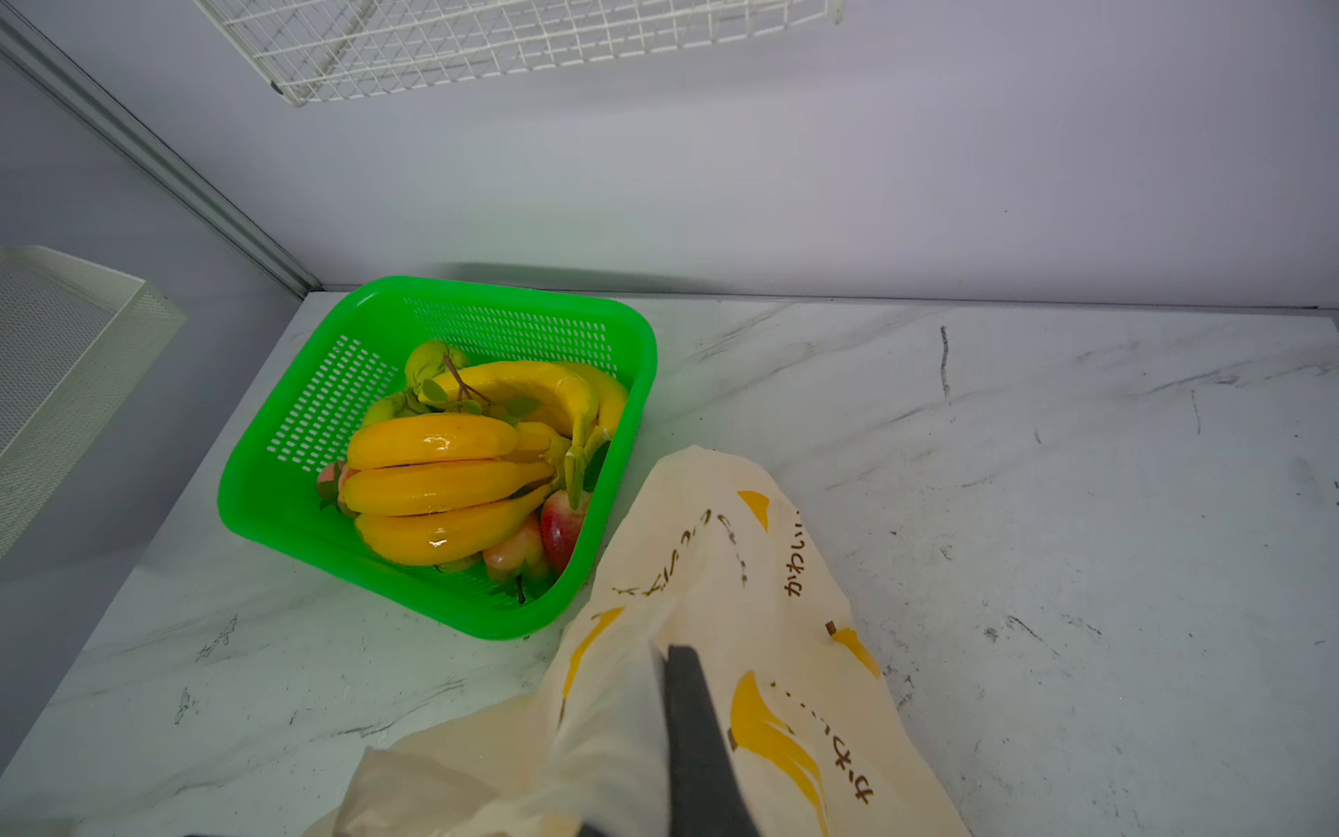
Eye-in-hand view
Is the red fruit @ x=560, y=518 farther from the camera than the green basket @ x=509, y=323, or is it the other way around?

green basket

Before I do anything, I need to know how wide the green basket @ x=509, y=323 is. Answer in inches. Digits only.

10.3

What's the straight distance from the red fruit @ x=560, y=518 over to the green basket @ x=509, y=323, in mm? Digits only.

204

